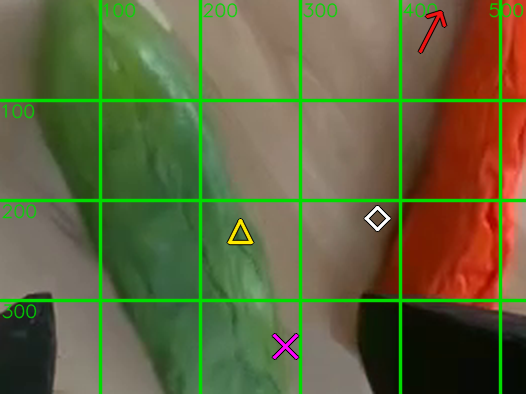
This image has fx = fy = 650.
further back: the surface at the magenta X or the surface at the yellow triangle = surface at the magenta X
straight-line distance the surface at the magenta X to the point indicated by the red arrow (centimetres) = 10.8
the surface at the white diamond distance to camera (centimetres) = 20.0
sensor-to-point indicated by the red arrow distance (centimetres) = 18.1
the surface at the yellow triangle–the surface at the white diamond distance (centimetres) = 6.1
